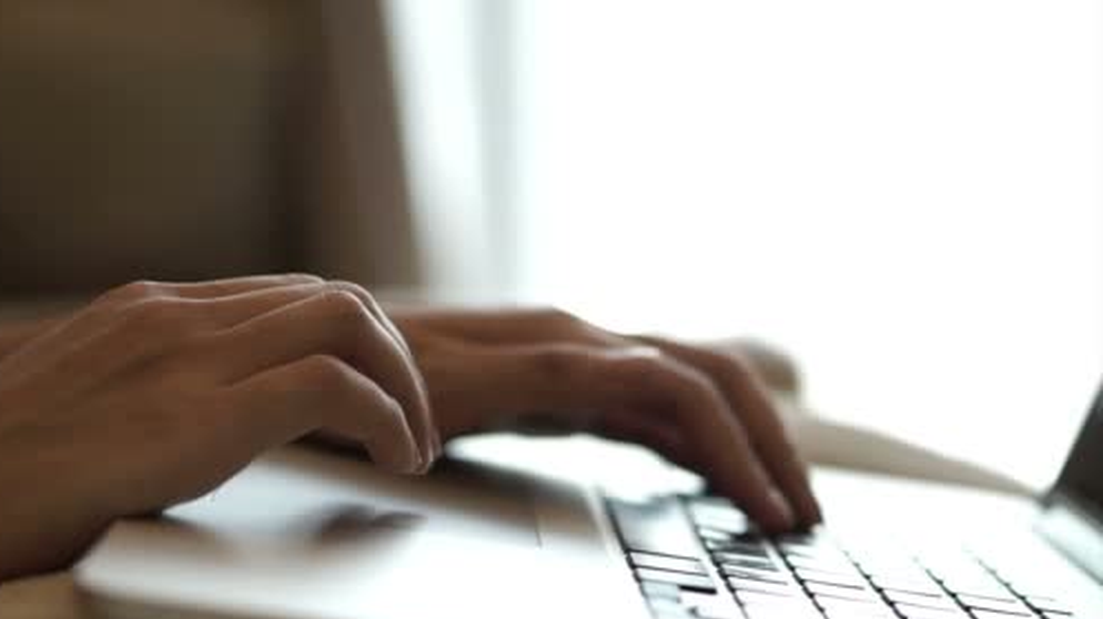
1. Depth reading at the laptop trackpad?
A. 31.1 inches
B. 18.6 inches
B
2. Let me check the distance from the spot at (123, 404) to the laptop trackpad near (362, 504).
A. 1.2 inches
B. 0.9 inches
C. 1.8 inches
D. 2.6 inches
D
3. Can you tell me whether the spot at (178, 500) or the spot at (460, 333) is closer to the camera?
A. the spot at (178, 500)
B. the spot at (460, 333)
A
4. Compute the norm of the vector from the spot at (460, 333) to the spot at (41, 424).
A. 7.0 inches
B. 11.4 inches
A
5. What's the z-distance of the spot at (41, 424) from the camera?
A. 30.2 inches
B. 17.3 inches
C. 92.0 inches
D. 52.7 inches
B
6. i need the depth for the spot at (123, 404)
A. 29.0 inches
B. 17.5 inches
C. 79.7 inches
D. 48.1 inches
B
